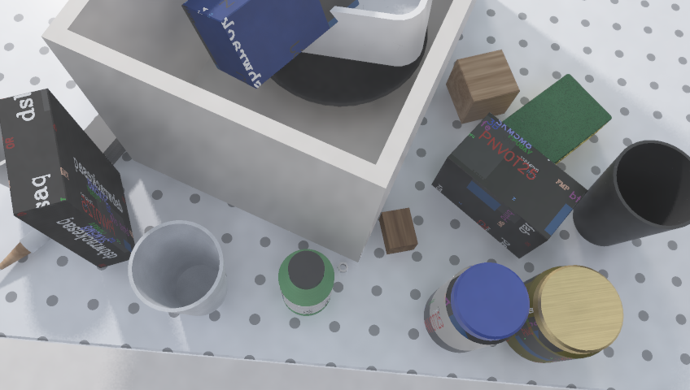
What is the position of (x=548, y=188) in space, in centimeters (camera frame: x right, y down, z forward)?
(19.2, -0.6, 53.5)

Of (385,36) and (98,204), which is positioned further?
(385,36)

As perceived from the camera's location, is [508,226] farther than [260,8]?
Yes

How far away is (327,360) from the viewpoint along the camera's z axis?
0.545m

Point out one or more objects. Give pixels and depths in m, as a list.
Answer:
- block (398, 231): 0.566 m
- jar (568, 315): 0.472 m
- box (63, 179): 0.406 m
- cube (482, 86): 0.595 m

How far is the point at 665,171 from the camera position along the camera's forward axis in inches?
21.35

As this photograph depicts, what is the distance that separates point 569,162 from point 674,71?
0.622 feet

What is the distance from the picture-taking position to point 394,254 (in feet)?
1.914

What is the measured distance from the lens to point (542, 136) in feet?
1.954

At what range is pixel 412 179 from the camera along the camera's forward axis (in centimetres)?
61.2

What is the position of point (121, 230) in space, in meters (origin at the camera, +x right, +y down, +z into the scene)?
(-0.209, 0.033, 0.532)

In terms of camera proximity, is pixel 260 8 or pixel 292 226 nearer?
pixel 260 8

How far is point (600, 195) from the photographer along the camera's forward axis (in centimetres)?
53.3

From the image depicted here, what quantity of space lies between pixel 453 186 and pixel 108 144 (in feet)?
1.147

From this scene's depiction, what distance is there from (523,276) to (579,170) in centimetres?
14.2

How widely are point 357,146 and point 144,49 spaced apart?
23.6 centimetres

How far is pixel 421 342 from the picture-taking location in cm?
55.6

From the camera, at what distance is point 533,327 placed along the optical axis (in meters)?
0.486
